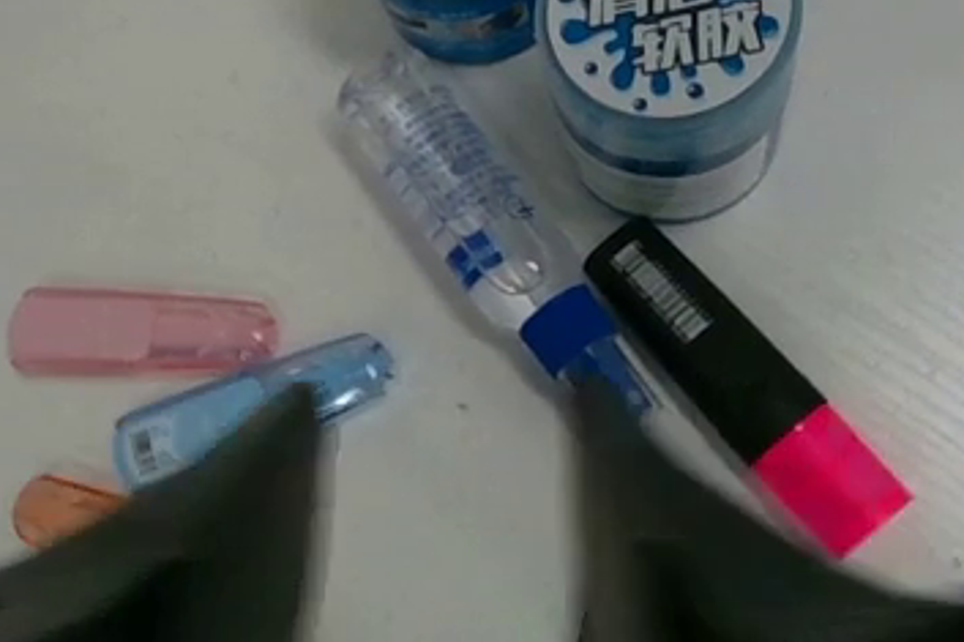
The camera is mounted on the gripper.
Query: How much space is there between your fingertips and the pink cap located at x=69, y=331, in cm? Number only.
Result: 21.1
